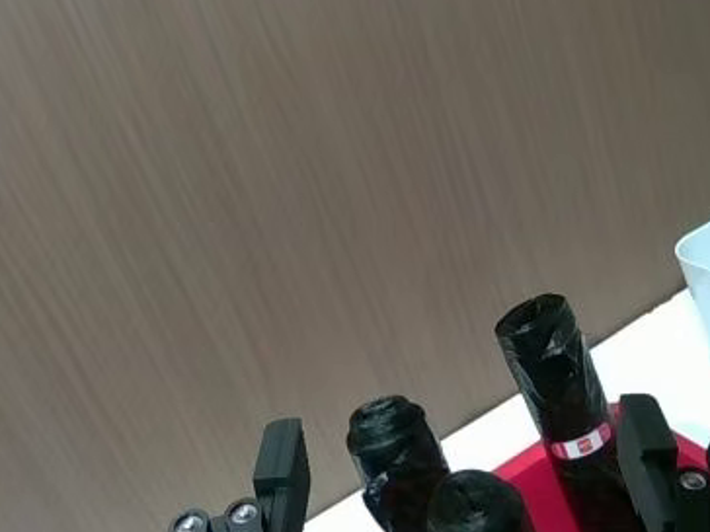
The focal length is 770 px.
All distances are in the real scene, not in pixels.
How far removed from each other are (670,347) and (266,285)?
1.092ft

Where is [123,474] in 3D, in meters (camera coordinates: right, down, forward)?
(-0.152, 0.137, 0.544)

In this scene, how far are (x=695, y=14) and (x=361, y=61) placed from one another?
31.4 centimetres

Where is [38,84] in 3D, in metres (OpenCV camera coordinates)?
(-0.190, -0.110, 0.472)

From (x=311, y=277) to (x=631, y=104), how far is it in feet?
1.011

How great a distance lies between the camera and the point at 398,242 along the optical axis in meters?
0.578

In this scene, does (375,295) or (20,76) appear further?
(375,295)

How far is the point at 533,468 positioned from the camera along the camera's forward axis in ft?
1.477

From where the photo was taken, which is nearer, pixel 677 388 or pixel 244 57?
pixel 244 57

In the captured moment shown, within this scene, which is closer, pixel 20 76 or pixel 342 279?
pixel 20 76

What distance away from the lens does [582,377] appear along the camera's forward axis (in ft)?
1.315

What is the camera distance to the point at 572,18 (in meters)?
0.587

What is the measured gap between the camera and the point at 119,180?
50.1 centimetres

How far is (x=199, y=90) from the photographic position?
0.504 metres

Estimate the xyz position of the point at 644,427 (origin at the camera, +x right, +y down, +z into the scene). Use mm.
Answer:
(64, 36, 169)

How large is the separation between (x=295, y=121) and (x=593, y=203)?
26.8cm

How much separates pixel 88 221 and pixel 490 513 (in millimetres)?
324

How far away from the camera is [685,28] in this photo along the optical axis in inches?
24.64

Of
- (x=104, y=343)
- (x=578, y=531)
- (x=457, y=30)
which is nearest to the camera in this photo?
(x=578, y=531)

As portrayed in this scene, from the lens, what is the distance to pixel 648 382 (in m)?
0.592

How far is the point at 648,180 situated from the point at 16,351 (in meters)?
0.503

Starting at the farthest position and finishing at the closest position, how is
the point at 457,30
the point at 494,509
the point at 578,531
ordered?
the point at 457,30
the point at 578,531
the point at 494,509

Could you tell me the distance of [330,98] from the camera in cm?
53.5
